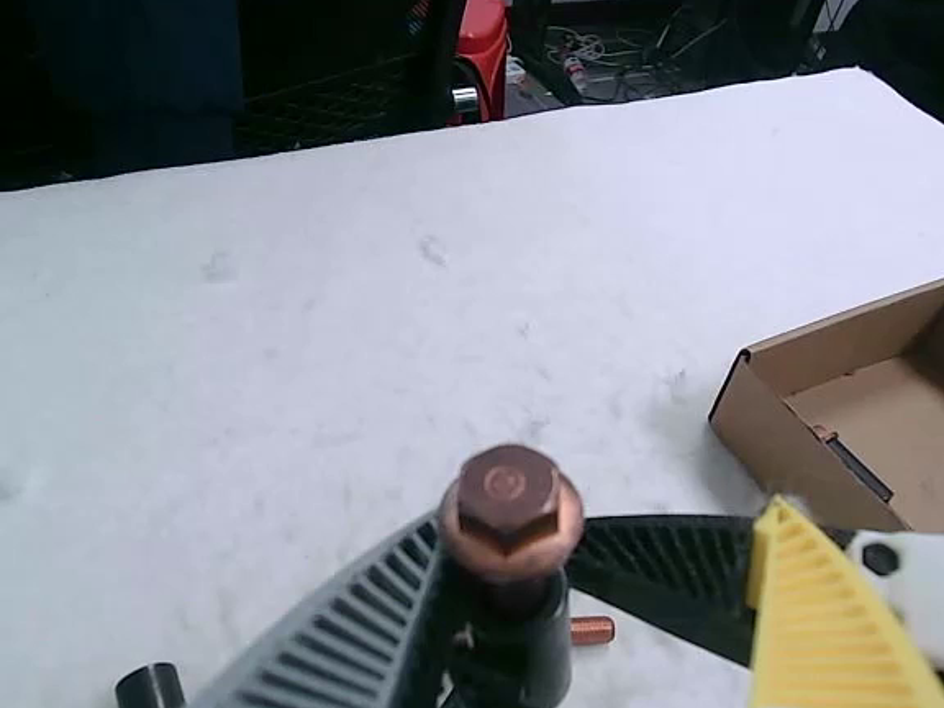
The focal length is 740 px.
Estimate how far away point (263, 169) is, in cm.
54.9
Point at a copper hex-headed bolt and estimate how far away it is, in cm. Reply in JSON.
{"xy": [512, 512], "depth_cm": 11.3}
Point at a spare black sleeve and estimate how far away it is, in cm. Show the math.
Position in the image: (149, 687)
Opposite edges: (116, 702), (180, 689)
Apparent span = √((180 − 116)² + (702 − 689)²) = 65 px
Physical span ≈ 2.3 cm
Depth = focal length × physical span ÷ apparent span = 740 × 2.3 ÷ 65 = 26.2 cm
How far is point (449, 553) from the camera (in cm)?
11.4
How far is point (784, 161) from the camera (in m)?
0.642
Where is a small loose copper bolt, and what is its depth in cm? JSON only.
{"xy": [590, 630], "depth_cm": 31.4}
